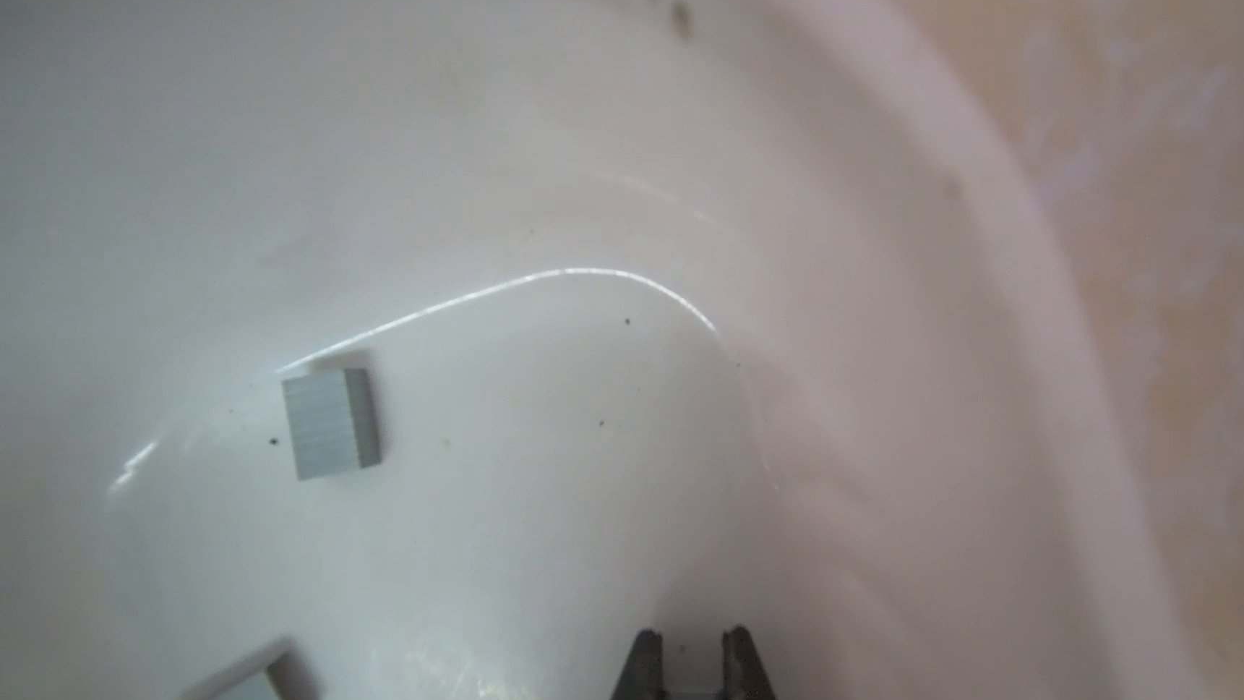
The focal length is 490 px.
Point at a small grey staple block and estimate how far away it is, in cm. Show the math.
Position in the image: (335, 437)
Endpoints: (323, 372), (340, 472)
Apparent span = √((340 − 323)² + (472 − 372)²) = 101 px
Real span ≈ 1.8 cm
Distance from the camera = focal length × real span / apparent span = 490 × 1.8 / 101 = 8.7 cm
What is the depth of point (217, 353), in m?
0.09
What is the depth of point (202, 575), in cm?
9.4
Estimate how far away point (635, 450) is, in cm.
9.5
